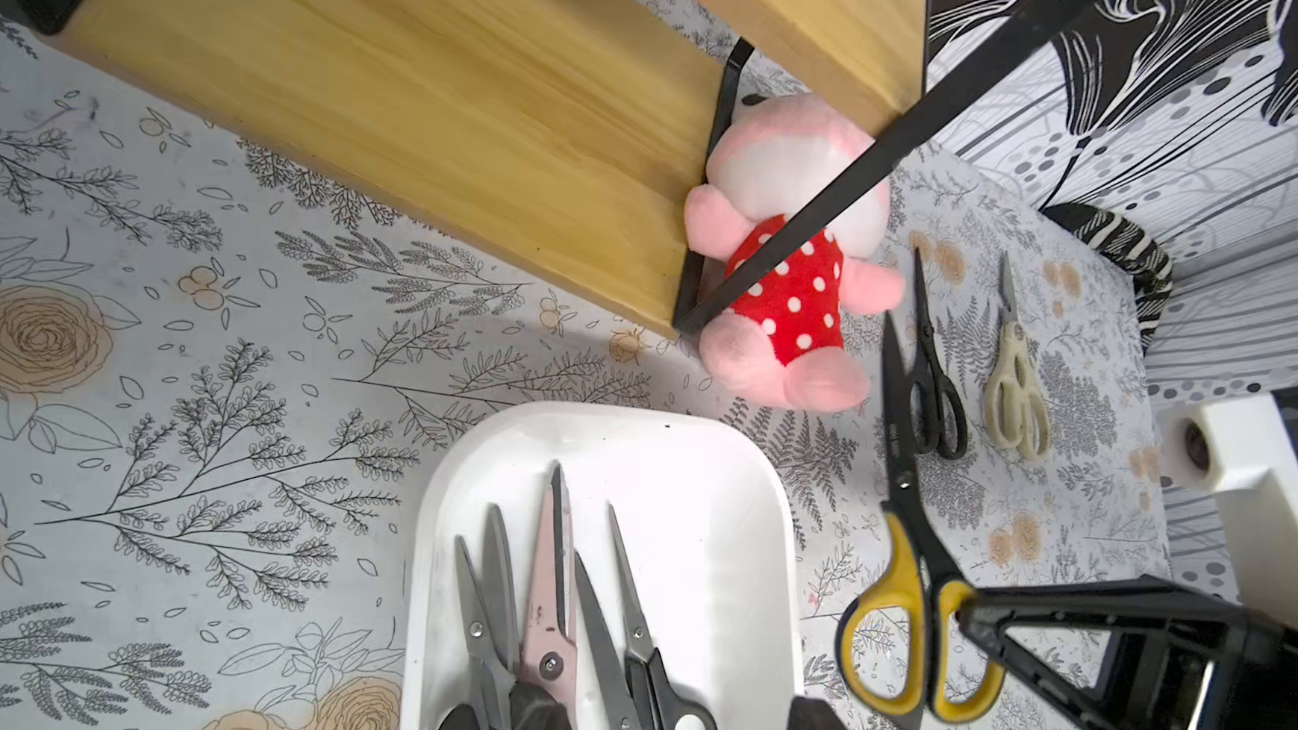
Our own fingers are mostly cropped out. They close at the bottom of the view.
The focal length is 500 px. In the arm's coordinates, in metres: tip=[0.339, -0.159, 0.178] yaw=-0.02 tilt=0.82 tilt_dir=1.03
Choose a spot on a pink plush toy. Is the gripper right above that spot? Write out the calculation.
Pink plush toy: at (784, 298)
Spot straight below the gripper: (508, 624)
Error right in the image ≈ 0.125 m
Error up in the image ≈ 0.158 m
Image right, in the arm's axes = (cos(yaw), sin(yaw)) = (cos(-0.02), sin(-0.02)) = (1.000, -0.020)
Image up, in the arm's axes = (-sin(yaw), cos(yaw)) = (0.020, 1.000)
Move = error right × image right + error up × image up = 0.125 × (1.000, -0.020) + 0.158 × (0.020, 1.000) = (0.128, 0.155) m
Target = tip + move = (0.339, -0.159) + (0.128, 0.155) = (0.467, -0.004) m
Length of the move = √(0.128² + 0.155²) = 0.201 m
Lined up (within 0.02 m)? 0.201 ≥ 0.02, so no
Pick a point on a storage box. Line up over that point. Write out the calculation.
Storage box: at (691, 483)
Spot straight below the gripper: (508, 624)
Error right in the image ≈ 0.093 m
Error up in the image ≈ 0.066 m
Image right, in the arm's axes = (cos(yaw), sin(yaw)) = (cos(-0.02), sin(-0.02)) = (1.000, -0.020)
Image up, in the arm's axes = (-sin(yaw), cos(yaw)) = (0.020, 1.000)
Move = error right × image right + error up × image up = 0.093 × (1.000, -0.020) + 0.066 × (0.020, 1.000) = (0.094, 0.064) m
Target = tip + move = (0.339, -0.159) + (0.094, 0.064) = (0.433, -0.095) m
Length of the move = √(0.094² + 0.064²) = 0.114 m
Lined up before the move (within 0.02 m)? 0.114 ≥ 0.02, so no
